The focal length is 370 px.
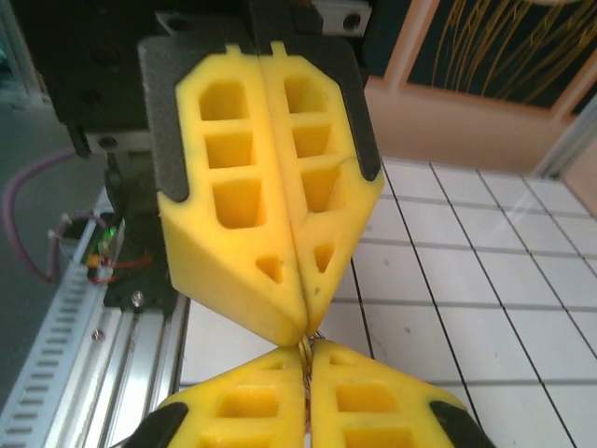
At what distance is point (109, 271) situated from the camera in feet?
1.31

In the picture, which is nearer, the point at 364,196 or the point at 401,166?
the point at 364,196

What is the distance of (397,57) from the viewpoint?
0.62 meters

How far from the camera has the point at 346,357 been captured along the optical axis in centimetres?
8.1

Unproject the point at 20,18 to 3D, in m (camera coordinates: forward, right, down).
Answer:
(0.083, -0.063, -0.047)

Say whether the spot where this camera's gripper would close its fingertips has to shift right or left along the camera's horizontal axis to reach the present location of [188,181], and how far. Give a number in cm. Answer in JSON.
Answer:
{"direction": "left", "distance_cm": 2.4}

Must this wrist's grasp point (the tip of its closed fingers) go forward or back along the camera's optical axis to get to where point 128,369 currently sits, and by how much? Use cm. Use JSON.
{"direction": "forward", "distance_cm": 24.8}

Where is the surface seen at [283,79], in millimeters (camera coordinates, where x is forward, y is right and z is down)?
(86, -4, -35)

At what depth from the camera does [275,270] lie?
0.08 m

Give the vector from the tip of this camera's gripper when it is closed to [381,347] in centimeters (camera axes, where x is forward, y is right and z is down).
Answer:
(31.6, 9.0, 9.9)

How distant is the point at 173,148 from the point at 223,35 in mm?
33

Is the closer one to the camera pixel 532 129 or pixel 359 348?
pixel 359 348

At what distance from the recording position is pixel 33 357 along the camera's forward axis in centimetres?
33.2

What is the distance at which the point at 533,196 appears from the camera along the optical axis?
0.69 meters

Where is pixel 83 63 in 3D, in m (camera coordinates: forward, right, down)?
(0.096, -0.056, -0.043)

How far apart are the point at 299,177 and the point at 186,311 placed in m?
0.35

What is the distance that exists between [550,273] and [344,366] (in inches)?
23.63

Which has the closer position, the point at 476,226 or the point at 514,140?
the point at 476,226

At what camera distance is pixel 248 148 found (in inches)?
3.24

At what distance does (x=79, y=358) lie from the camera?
33.9 cm

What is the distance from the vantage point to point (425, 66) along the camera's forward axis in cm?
63.5

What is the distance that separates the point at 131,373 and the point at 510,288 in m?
0.48

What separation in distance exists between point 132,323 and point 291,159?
35.3cm

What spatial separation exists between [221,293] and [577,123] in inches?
35.33

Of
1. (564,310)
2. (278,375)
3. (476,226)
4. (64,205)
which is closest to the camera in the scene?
(278,375)

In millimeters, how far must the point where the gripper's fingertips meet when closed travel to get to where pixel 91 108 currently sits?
95

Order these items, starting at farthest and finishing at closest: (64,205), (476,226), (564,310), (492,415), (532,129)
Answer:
1. (532,129)
2. (476,226)
3. (564,310)
4. (64,205)
5. (492,415)
